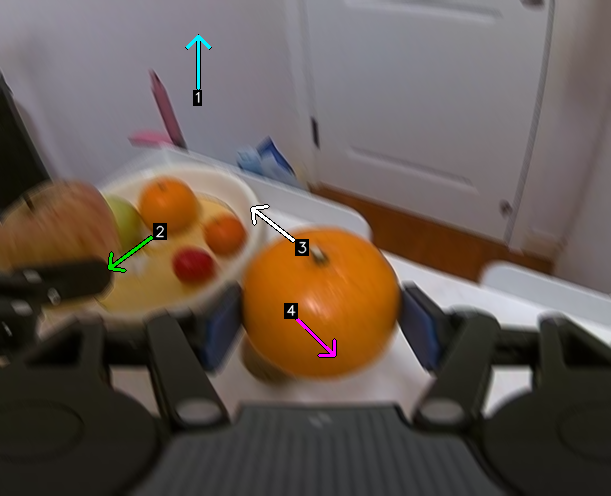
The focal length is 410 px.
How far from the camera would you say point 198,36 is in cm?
97.7
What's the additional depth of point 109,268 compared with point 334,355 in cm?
5.8
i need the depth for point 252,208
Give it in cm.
37.4
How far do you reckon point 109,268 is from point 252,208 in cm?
20.5
